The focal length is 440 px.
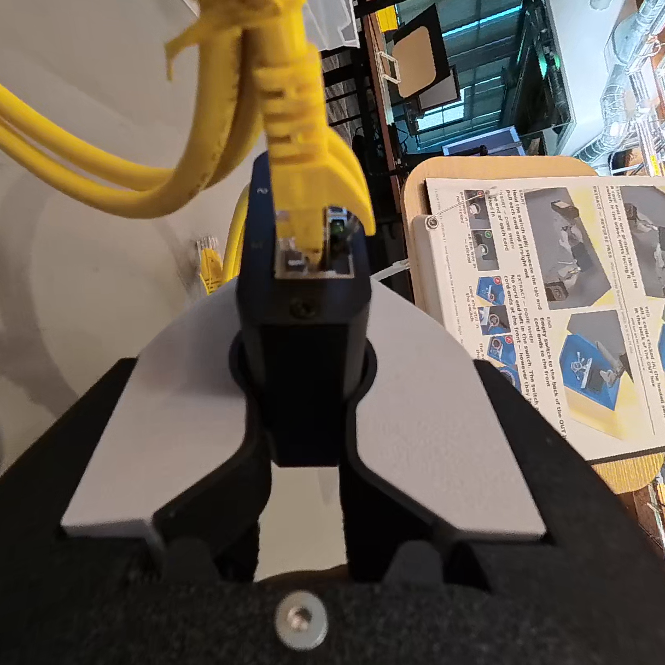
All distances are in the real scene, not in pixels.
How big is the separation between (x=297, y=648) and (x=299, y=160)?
2.27 inches

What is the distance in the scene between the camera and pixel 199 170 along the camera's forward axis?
0.071m

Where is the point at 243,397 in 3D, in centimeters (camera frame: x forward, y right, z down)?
(8.2, -1.7, 1.2)

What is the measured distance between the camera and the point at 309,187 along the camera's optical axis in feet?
0.197

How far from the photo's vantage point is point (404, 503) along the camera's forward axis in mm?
68

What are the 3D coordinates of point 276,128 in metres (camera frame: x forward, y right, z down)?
(0.055, -0.007, -0.026)

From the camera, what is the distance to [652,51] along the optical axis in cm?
410.6

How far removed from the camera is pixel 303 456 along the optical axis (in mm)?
98

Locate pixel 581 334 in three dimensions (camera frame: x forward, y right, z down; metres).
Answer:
(0.451, 0.242, 0.000)

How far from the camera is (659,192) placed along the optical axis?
0.507 metres

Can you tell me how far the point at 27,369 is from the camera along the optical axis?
0.141 m

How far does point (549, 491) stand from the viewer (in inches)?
2.79

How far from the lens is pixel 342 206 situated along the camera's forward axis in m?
0.064
